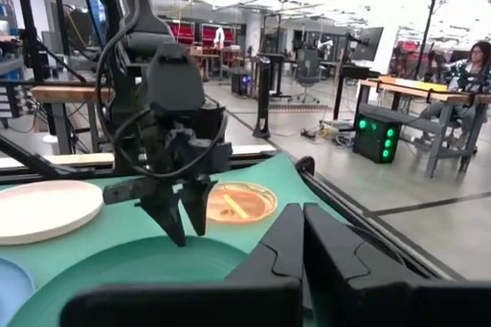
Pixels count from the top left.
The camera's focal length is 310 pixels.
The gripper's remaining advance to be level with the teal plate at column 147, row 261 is 23.1 cm.
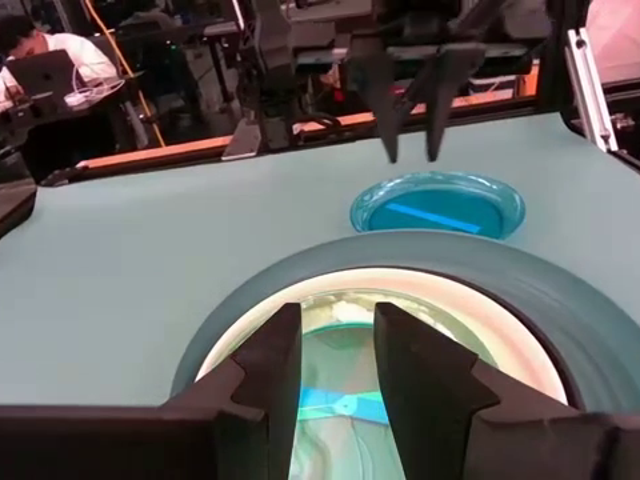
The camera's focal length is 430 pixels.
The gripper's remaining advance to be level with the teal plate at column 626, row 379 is 8.5 cm.
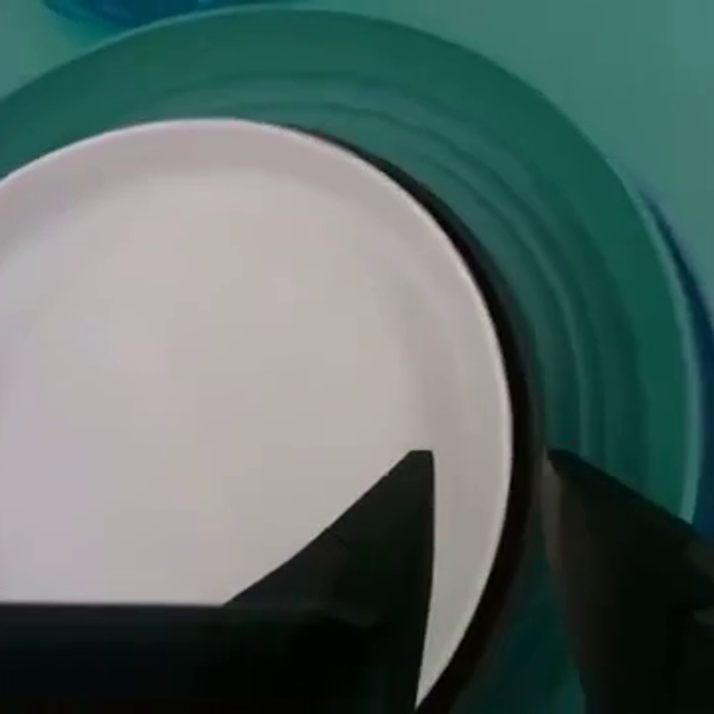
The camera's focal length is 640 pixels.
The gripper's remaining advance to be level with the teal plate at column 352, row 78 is 10.9 cm.
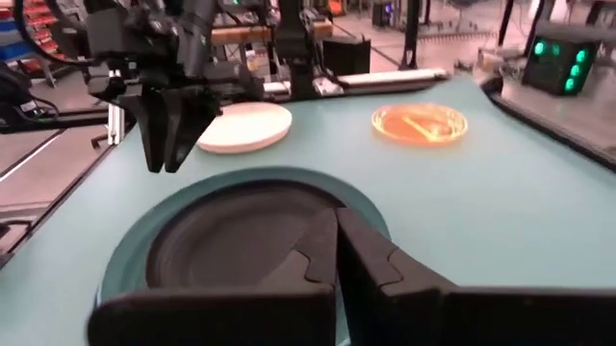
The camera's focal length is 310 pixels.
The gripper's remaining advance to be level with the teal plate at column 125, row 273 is 12.1 cm.
